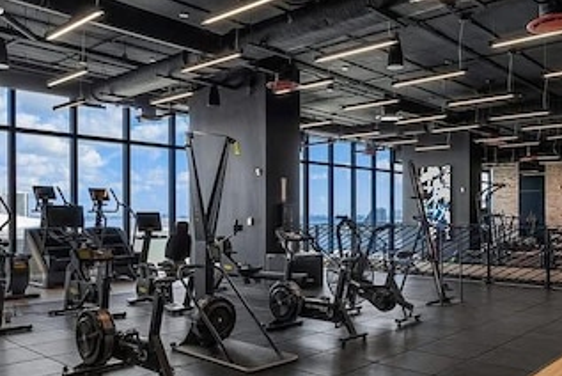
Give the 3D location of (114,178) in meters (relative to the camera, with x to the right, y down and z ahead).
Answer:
(-3.90, -0.20, 13.79)

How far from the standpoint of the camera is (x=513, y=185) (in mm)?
21228

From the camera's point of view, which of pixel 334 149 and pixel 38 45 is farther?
pixel 334 149

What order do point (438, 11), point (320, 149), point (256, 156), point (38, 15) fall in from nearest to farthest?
point (438, 11), point (38, 15), point (256, 156), point (320, 149)

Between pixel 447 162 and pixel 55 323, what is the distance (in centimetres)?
1315

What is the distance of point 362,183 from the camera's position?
20571mm

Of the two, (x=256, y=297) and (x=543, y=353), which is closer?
(x=543, y=353)

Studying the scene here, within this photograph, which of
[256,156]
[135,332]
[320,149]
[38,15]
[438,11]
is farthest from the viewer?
[320,149]

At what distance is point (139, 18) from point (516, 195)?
56.4ft

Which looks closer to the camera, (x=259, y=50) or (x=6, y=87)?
(x=259, y=50)

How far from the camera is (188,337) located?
570 centimetres

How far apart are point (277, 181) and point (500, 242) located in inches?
242

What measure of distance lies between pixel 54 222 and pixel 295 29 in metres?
5.21

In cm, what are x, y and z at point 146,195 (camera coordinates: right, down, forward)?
(-327, 23, 1425)

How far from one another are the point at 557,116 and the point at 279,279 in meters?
9.77

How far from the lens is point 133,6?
8725mm

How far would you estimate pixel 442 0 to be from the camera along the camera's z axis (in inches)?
262

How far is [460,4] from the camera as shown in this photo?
7444 millimetres

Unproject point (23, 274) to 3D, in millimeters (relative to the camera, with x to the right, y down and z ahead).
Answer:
(-4008, 1381, 9216)

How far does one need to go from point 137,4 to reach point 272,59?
2.79 meters

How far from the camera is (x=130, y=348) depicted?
14.8 feet

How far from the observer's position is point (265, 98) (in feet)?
36.0

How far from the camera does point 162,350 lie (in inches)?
169
